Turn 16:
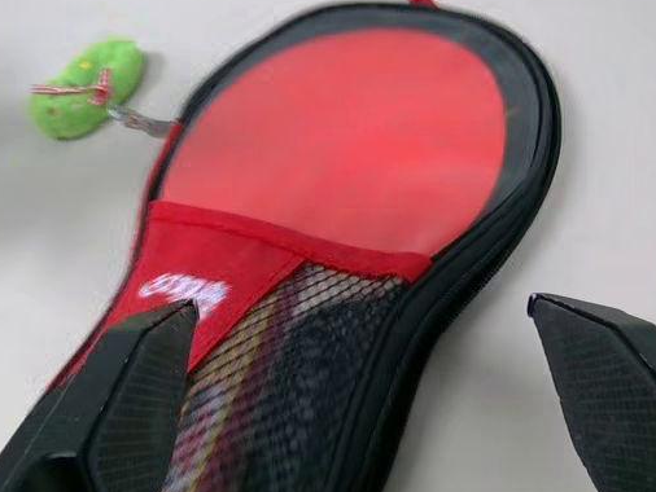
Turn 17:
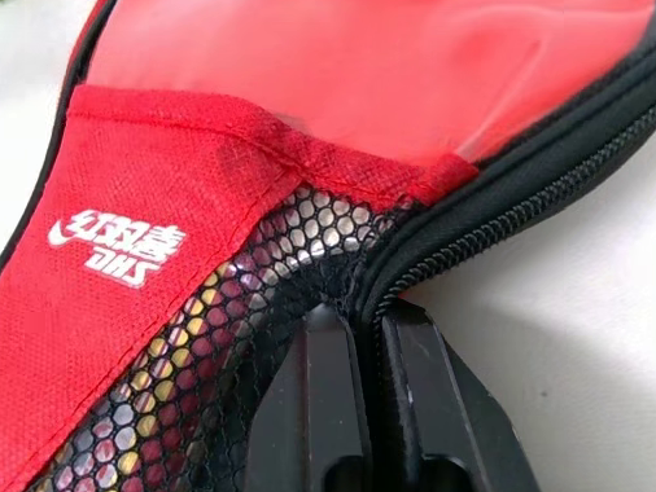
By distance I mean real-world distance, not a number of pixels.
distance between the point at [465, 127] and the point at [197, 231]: 5 centimetres
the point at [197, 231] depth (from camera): 10 centimetres
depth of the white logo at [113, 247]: 11 centimetres
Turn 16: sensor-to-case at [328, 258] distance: 18 centimetres
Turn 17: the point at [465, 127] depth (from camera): 9 centimetres
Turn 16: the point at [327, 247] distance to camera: 18 centimetres
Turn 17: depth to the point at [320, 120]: 11 centimetres
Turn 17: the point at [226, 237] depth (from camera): 10 centimetres
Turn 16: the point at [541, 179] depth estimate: 18 centimetres
